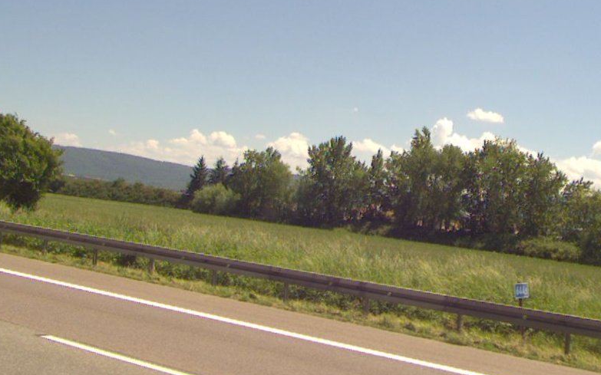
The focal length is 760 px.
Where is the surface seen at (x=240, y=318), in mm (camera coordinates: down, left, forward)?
(2121, 998, 12642)

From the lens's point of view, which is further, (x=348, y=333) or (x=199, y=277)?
(x=199, y=277)

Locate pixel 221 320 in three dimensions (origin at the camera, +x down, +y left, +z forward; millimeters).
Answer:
(2052, 1242, 12023)

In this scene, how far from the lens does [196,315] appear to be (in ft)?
40.1

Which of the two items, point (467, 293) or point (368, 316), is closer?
point (368, 316)

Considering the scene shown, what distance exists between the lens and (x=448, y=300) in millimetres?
13595

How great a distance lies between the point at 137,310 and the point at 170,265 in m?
8.26

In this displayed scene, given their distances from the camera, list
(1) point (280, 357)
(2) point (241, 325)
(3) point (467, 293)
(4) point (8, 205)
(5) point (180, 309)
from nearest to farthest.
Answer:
1. (1) point (280, 357)
2. (2) point (241, 325)
3. (5) point (180, 309)
4. (3) point (467, 293)
5. (4) point (8, 205)

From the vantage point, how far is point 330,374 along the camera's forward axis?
8.47 meters

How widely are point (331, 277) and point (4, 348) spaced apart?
35.9 ft

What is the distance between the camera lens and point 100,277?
16751 mm

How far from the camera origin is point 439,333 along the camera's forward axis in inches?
547

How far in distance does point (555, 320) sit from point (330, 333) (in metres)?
3.83

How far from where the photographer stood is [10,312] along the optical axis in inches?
401

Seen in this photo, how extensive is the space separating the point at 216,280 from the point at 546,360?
7877mm

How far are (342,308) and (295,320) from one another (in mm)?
3777

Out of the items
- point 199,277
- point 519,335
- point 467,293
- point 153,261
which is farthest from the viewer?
point 199,277

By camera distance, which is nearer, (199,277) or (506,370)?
(506,370)

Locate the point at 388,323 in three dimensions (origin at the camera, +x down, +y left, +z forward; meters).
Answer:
(2.45, -1.66, 13.99)

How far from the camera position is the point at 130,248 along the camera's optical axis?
18353mm

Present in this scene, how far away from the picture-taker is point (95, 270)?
1814 centimetres

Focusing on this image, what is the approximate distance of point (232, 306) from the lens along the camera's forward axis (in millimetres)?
14447

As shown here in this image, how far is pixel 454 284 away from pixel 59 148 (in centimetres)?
2027
